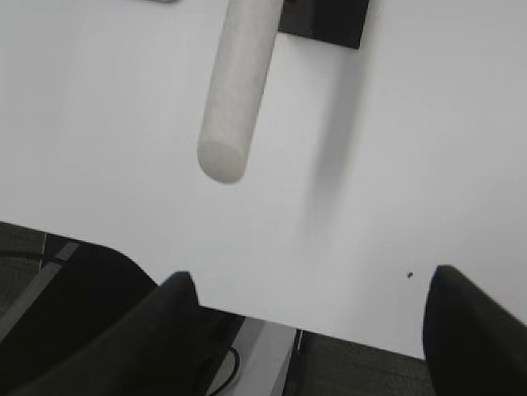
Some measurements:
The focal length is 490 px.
Find the gripper-frame vertical offset from the pointing axis to the pale speckled handle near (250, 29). Measure in inches. Reply in plain English. -> Seen from the wrist camera, the pale speckled handle sits off the gripper axis vertically, at 2.3 inches up.
Would lining up on the pale speckled handle mean heading right? -> no
By how much should the gripper move forward to bring its tips level with the pale speckled handle (inches)? Reply in plain English. -> The approach-axis offset between the TCP and the pale speckled handle is 3.3 inches.
